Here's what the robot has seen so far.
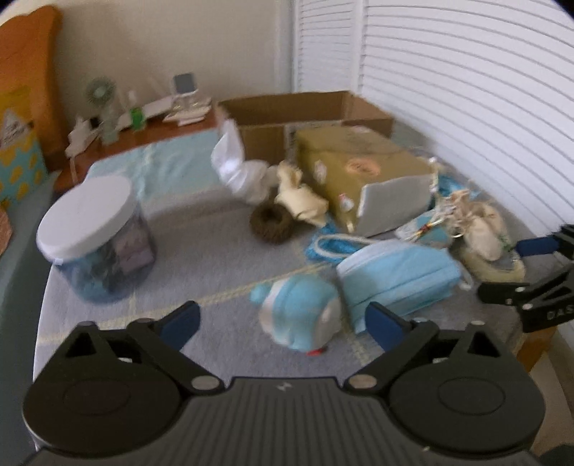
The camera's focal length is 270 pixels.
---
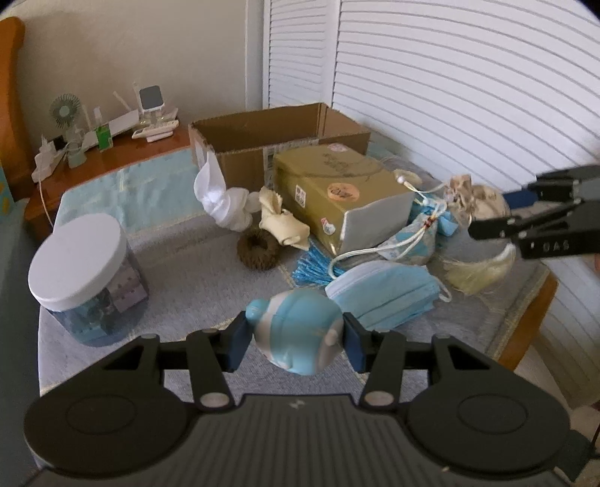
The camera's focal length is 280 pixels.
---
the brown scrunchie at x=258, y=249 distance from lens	0.266 m
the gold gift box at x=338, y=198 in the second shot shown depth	0.233 m
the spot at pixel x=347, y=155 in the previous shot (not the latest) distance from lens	0.228 m
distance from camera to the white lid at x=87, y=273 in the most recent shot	0.152 m
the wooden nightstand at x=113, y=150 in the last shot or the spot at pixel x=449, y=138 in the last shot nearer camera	The spot at pixel x=449, y=138 in the last shot
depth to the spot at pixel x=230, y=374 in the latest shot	0.181 m
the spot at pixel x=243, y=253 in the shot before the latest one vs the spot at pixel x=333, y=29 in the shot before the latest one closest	The spot at pixel x=243, y=253 in the shot before the latest one
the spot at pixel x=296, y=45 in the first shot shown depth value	0.783 m
